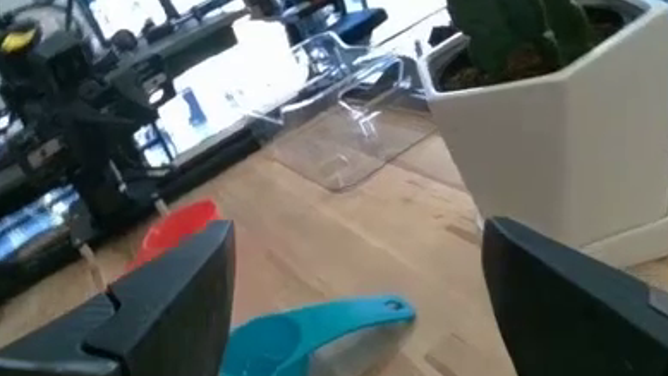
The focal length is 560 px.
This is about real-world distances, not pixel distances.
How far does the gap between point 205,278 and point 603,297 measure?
55 mm

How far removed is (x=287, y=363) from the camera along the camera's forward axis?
0.343 meters

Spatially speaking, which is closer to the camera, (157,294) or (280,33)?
(157,294)

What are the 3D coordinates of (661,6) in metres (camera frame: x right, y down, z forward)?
(0.170, -0.095, 0.287)

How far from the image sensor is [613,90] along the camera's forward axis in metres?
0.281

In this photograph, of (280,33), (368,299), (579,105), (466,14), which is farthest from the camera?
(280,33)

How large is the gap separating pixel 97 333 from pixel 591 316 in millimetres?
61

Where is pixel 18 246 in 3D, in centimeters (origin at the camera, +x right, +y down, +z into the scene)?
(-48.0, 8.9, 82.9)

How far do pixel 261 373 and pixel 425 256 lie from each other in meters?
0.145

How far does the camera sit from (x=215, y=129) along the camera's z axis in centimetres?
89.1

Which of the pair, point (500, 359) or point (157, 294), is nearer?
point (157, 294)

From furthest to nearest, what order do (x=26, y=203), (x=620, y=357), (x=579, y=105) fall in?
(x=26, y=203)
(x=579, y=105)
(x=620, y=357)

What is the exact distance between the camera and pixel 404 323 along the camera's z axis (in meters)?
0.375

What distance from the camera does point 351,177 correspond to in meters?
0.591

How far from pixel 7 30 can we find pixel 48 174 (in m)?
0.155

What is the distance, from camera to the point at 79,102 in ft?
1.794

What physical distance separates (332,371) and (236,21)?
37.79 inches

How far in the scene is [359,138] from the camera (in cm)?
67.3

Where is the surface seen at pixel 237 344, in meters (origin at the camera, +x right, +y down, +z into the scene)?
(-0.065, 0.105, 0.381)

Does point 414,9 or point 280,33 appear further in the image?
point 414,9

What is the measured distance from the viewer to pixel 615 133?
11.45 inches

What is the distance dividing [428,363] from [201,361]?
0.277m

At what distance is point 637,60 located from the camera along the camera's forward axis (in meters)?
0.281
